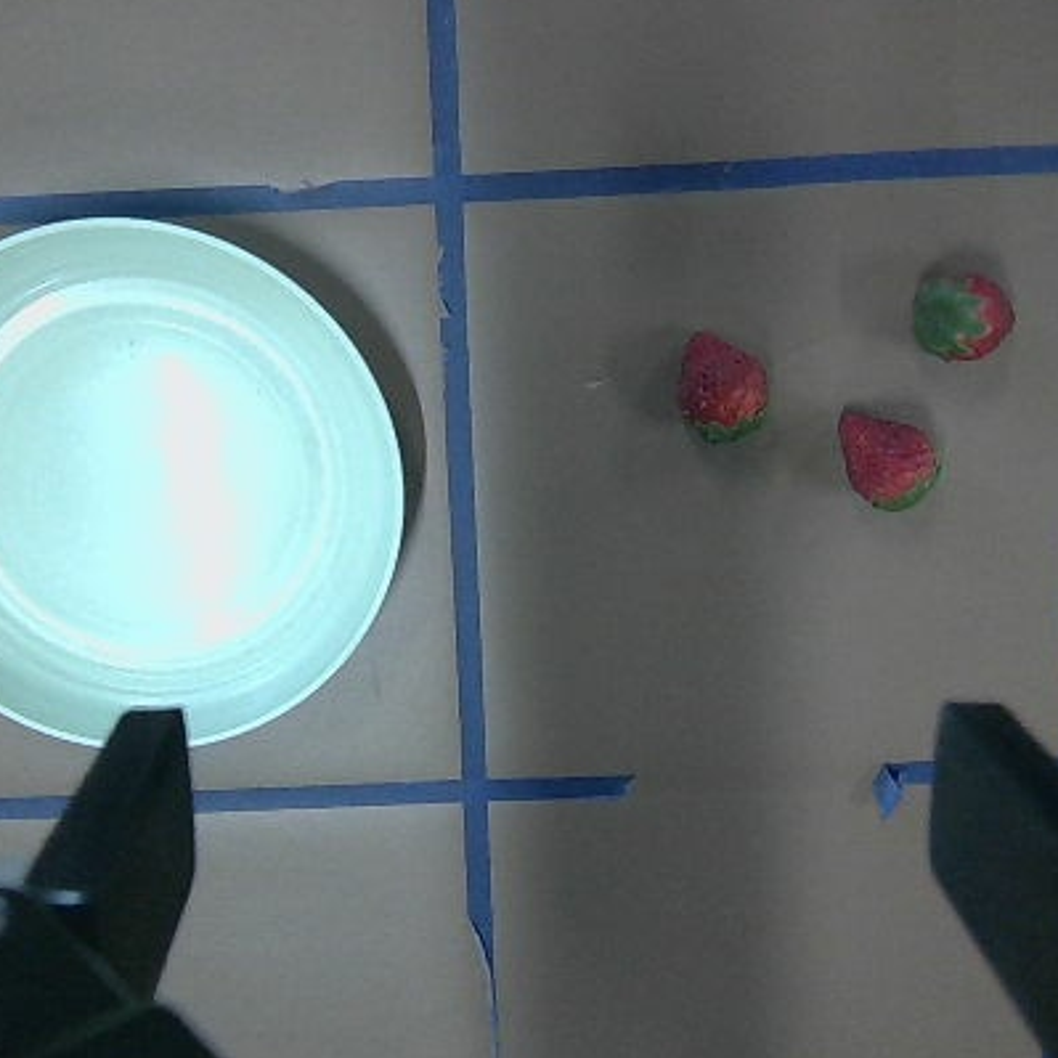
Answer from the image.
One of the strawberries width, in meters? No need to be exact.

That'd be about 0.03 m.

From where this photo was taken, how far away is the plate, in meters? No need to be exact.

0.46 m or so.

